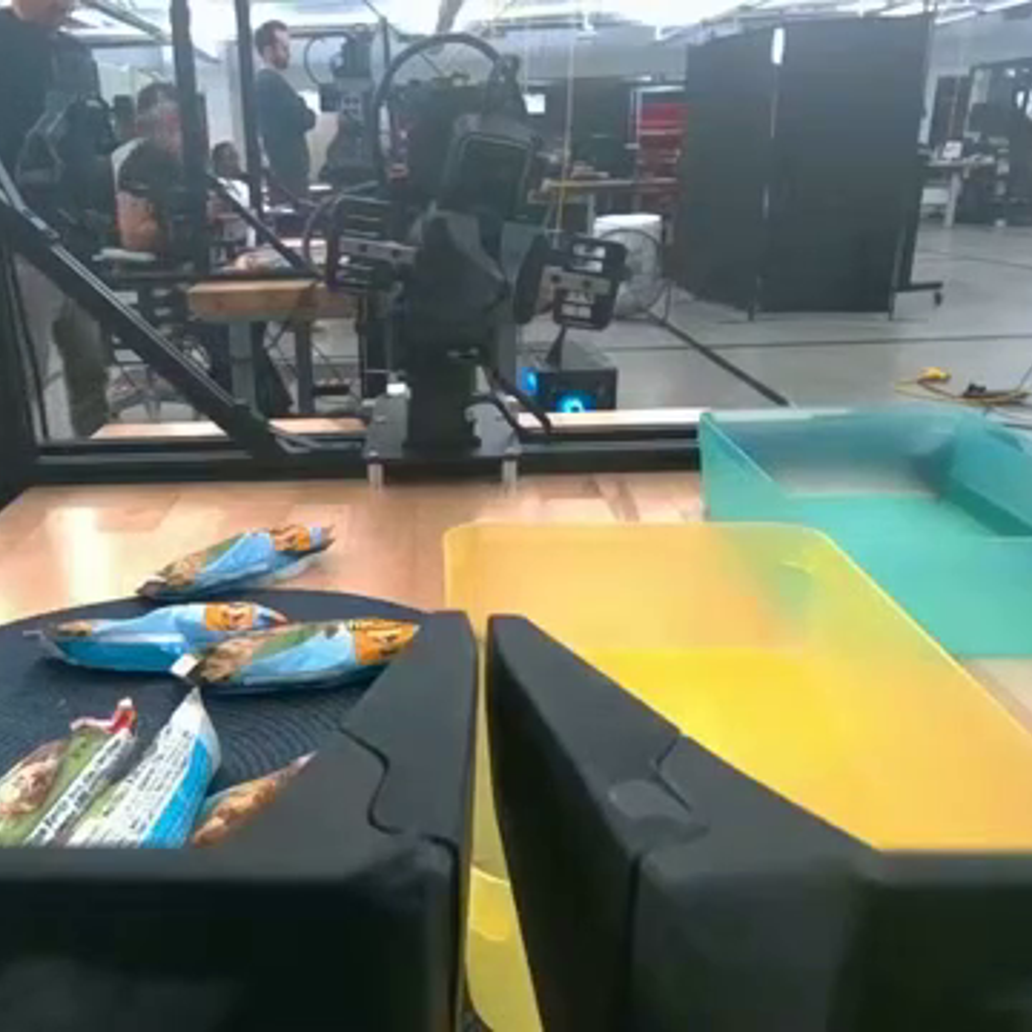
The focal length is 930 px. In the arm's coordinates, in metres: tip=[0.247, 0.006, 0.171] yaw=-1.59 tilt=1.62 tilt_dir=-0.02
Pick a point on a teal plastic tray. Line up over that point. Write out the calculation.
Teal plastic tray: pixel (1010, 543)
Going straight down, the gripper lands: below the image
Error right in the image ≈ 0.284 m
Error up in the image ≈ 0.323 m
Image right, in the arm's axes = (cos(yaw), sin(yaw)) = (cos(-1.59), sin(-1.59)) = (-0.019, -1.000)
Image up, in the arm's axes = (-sin(yaw), cos(yaw)) = (1.000, -0.019)
Move = error right * image right + error up * image up = 0.284 * (-0.019, -1.000) + 0.323 * (1.000, -0.019) = (0.318, -0.290) m
New position = tip + move = (0.247, 0.006) + (0.318, -0.290) = (0.565, -0.284) m
Distance to move = sqrt(0.318^2 + (-0.290)^2) = 0.430 m
Lined up before the move (within 0.02 m)? 0.430 >= 0.02, so no
